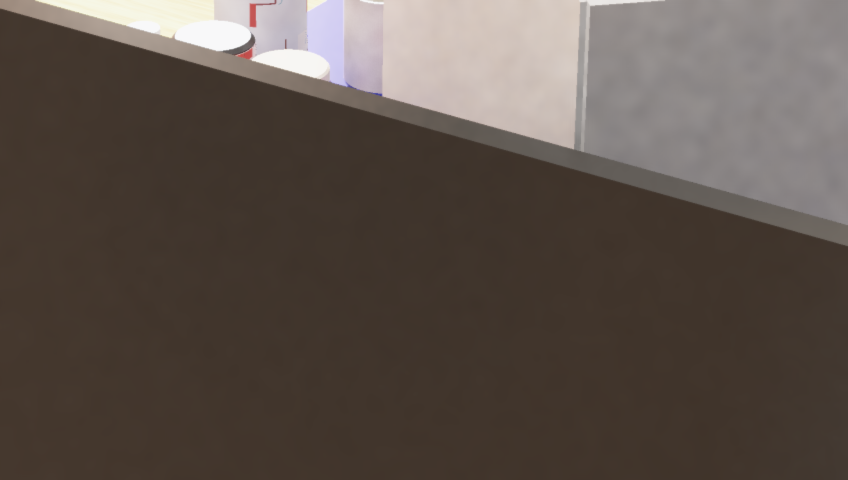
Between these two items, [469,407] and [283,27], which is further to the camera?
[283,27]

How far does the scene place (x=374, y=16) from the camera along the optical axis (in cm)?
272.4

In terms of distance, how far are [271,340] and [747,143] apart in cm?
28.8

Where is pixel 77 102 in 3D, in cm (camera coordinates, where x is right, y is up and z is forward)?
(-19.2, 7.6, 165.2)

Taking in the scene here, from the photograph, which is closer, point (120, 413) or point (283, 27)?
point (120, 413)

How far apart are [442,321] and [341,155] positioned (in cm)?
10.3

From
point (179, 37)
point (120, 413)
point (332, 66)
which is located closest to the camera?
point (120, 413)

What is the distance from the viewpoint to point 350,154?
5.118 ft

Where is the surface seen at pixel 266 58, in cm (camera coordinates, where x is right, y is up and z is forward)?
(-13.4, 15.4, 252.6)

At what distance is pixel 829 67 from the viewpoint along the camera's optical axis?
1545mm

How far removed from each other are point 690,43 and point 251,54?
43.64 inches

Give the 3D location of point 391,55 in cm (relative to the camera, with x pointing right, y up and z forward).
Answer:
(-2.2, 12.5, 201.5)

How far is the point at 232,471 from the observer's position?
1700 mm

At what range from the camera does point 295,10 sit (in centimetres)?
273.7

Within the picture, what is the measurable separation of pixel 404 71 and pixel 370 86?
2.574 ft

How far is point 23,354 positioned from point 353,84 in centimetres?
104.9

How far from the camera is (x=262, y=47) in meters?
2.738

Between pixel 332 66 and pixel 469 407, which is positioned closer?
pixel 469 407

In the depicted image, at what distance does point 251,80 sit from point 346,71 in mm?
1199

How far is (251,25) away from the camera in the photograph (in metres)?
2.728

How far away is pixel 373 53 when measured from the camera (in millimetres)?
2741

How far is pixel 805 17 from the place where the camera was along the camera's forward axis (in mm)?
1529

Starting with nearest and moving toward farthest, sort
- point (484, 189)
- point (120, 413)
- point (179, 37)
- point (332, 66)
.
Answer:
point (484, 189) → point (120, 413) → point (179, 37) → point (332, 66)
